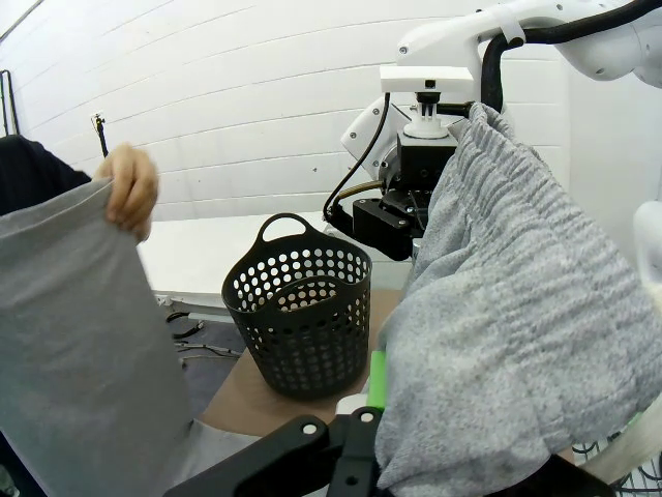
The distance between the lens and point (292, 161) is 1.8 metres.
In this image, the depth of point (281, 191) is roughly 1.8 metres.
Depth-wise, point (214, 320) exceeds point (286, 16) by 0.7 metres.
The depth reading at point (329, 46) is 1.5 metres.
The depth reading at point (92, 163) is 2.1 metres.
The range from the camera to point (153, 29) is 1.6 metres.
